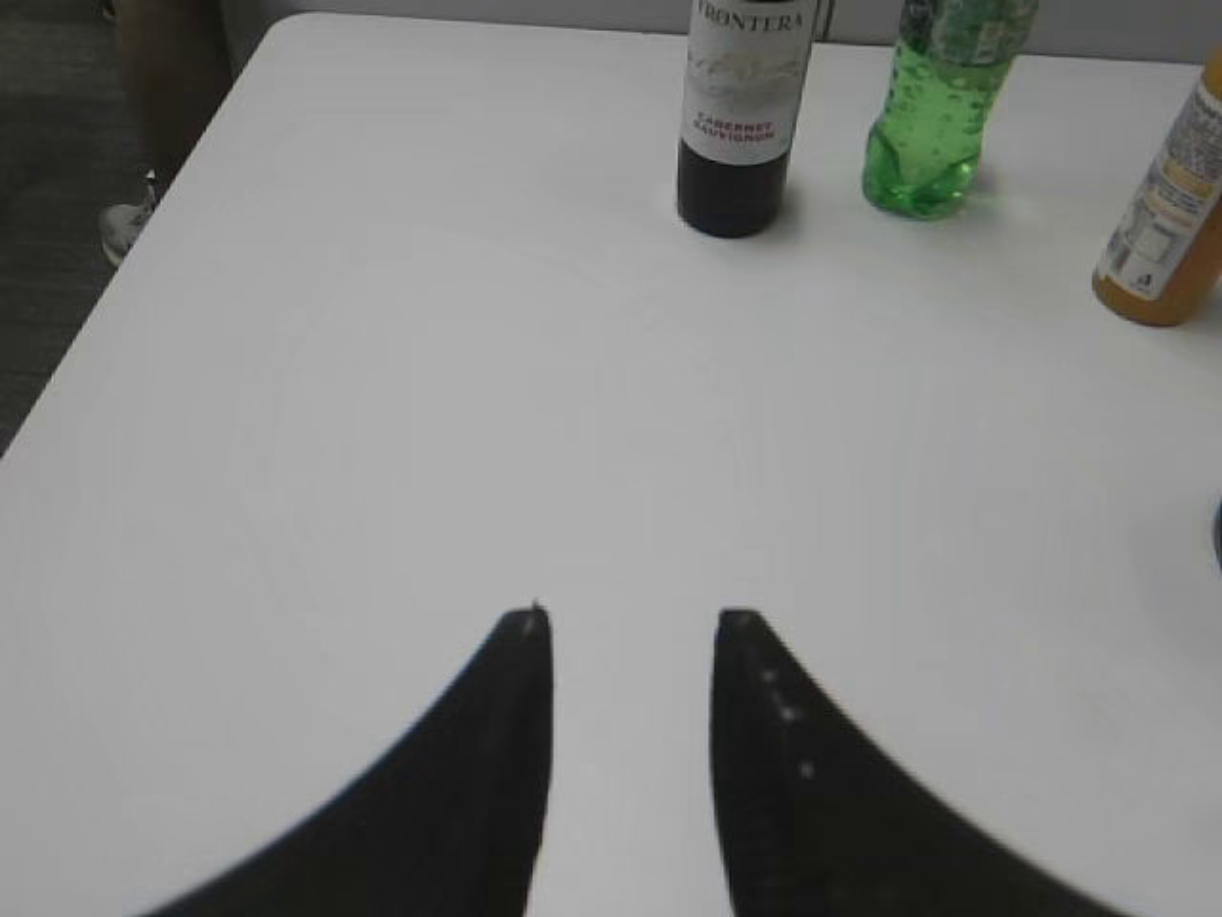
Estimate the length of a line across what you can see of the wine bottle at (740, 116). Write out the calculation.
Actual size: about 6.0 cm
Edges: (682, 110), (797, 122)
Size in the image = sqrt((797 - 682)^2 + (122 - 110)^2) = 116 px
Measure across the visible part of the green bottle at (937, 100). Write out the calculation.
Actual size: about 5.5 cm
Edges: (889, 87), (990, 114)
Size in the image = sqrt((990 - 889)^2 + (114 - 87)^2) = 105 px
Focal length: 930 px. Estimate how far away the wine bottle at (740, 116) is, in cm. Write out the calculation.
Depth = focal length * actual size / size in the image = 930 * 6.0 / 116 = 48.1 cm
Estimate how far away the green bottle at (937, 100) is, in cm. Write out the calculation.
Depth = focal length * actual size / size in the image = 930 * 5.5 / 105 = 48.7 cm
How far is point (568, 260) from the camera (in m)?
0.523
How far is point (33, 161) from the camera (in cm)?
182.2
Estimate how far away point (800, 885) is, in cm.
7.0
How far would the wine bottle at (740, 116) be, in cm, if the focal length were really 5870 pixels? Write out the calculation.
Depth = focal length * actual size / size in the image = 5870 * 6.0 / 116 = 303.6 cm
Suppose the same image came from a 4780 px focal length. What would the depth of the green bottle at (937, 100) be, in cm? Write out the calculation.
Depth = focal length * actual size / size in the image = 4780 * 5.5 / 105 = 250.4 cm
